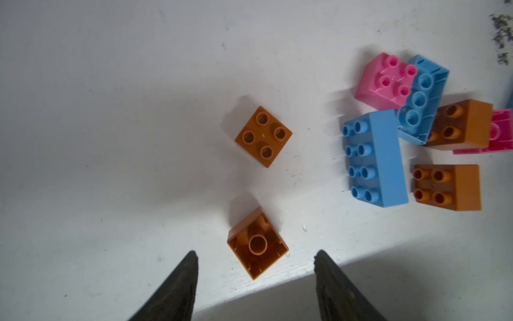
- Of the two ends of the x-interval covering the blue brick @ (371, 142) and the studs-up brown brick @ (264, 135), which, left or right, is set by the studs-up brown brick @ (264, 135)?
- left
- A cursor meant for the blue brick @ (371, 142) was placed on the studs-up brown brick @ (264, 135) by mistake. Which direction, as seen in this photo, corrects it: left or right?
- right
